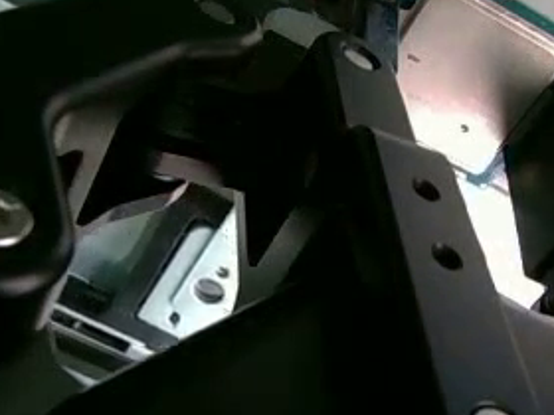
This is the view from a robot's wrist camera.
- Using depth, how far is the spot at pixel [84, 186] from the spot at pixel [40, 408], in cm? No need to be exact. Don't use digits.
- Three centimetres
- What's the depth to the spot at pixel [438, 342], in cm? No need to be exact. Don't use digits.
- Seven centimetres
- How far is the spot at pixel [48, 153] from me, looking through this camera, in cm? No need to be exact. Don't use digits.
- Eight centimetres
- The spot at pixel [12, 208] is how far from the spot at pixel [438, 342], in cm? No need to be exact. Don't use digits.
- Four centimetres
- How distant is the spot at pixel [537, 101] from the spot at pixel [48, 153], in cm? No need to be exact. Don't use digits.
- Ten centimetres
